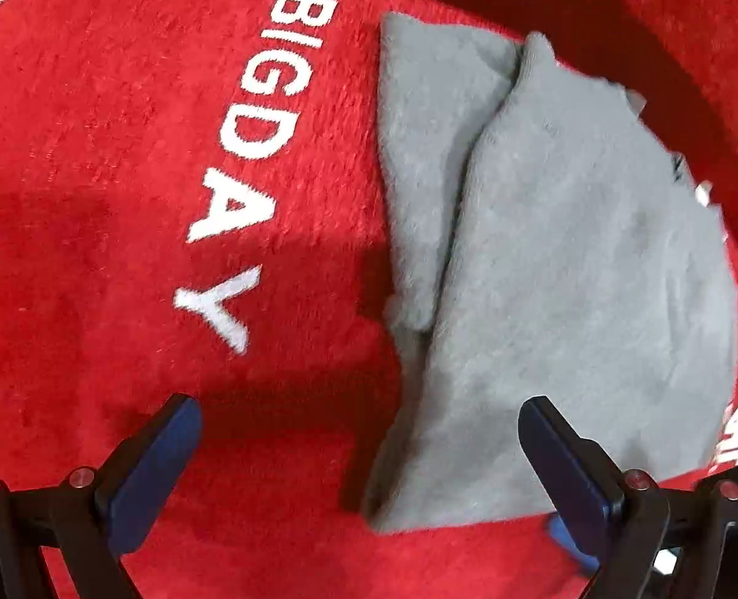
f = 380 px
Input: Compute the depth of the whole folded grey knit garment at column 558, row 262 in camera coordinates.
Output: 18.0 cm
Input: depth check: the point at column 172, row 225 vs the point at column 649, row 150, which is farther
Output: the point at column 649, row 150
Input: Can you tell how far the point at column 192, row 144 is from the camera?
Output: 15.1 cm
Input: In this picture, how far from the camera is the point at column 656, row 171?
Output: 23.5 cm
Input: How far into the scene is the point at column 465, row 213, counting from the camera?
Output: 16.2 cm
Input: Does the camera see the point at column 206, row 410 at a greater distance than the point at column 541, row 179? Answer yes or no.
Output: no
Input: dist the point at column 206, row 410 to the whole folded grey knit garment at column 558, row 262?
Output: 18.3 cm
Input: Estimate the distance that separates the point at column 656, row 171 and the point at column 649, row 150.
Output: 1.8 cm
